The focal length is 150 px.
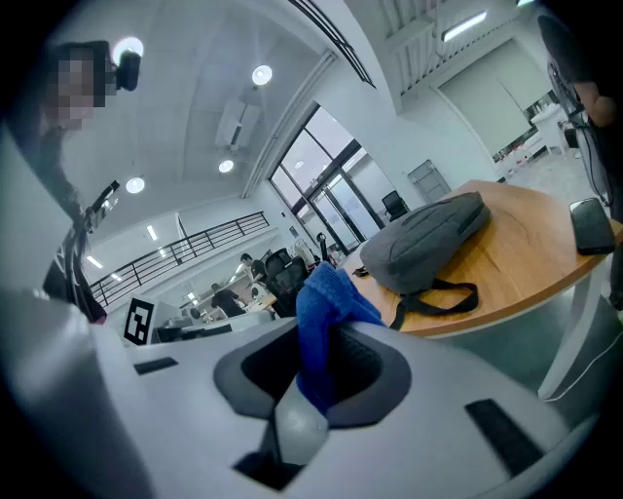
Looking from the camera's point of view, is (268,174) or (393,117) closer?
(393,117)

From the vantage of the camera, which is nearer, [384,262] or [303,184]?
[384,262]

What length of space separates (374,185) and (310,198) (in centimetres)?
233.4

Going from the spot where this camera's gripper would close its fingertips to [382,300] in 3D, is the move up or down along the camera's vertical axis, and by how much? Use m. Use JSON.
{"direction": "down", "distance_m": 0.112}

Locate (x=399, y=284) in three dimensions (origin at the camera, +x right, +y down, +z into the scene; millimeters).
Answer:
(205, 93, 309)

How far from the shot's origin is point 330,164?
14.052 ft

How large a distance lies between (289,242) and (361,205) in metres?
3.365

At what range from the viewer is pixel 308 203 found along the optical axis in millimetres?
5316

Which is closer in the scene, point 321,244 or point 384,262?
point 384,262

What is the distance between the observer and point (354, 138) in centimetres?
345.8

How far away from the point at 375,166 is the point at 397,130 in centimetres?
112.9

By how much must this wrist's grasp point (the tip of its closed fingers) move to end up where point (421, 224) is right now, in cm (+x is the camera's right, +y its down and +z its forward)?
(28.2, -10.4, 21.4)

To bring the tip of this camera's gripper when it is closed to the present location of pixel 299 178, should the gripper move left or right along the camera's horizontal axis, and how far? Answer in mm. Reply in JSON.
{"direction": "left", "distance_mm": 481}

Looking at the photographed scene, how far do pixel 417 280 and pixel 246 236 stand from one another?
5.855 m

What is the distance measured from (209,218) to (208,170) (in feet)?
6.496

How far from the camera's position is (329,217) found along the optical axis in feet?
16.898

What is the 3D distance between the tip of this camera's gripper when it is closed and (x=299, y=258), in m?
1.418

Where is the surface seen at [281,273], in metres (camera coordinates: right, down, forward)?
(-0.272, 0.256, 1.276)

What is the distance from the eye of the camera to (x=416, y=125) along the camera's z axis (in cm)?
237.4

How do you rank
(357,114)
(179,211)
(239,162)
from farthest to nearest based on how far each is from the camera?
(239,162) → (179,211) → (357,114)

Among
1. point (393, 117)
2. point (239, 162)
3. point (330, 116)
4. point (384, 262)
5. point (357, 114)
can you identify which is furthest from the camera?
point (239, 162)

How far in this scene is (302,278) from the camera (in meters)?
1.472

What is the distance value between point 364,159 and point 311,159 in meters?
1.863

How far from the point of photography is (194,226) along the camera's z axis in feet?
15.288

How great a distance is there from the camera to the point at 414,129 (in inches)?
96.14

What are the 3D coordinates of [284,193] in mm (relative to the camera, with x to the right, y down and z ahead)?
(-1164, -2159, 5939)

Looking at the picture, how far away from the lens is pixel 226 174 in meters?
5.633
